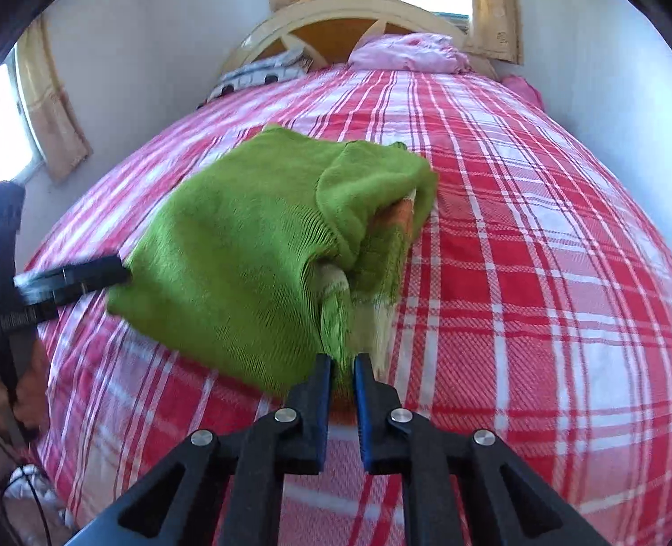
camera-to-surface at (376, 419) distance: 2.9 inches
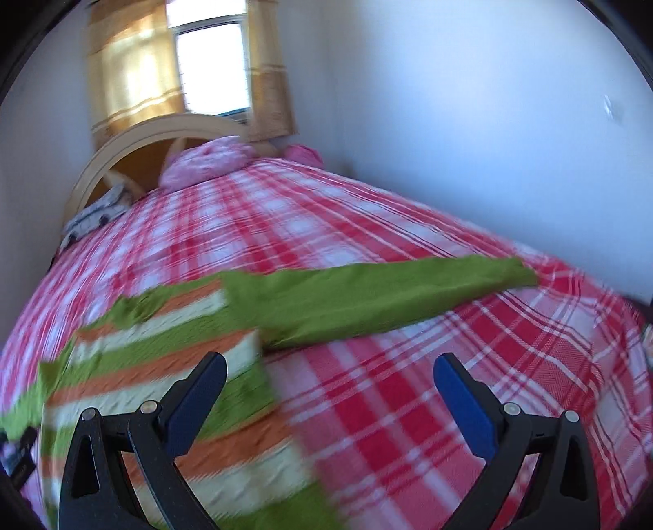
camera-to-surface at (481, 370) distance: 7.7 inches
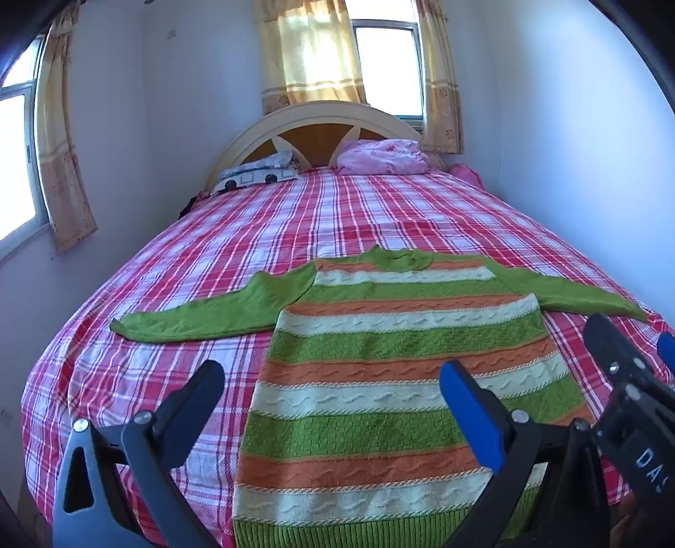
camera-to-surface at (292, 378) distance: 11.6 inches
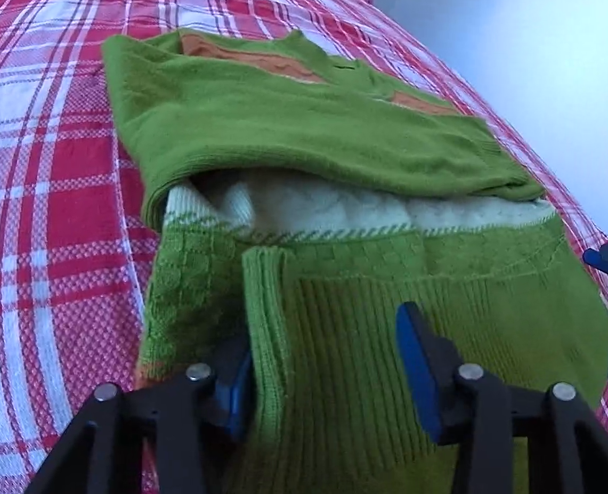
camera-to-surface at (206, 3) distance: 11.7 inches
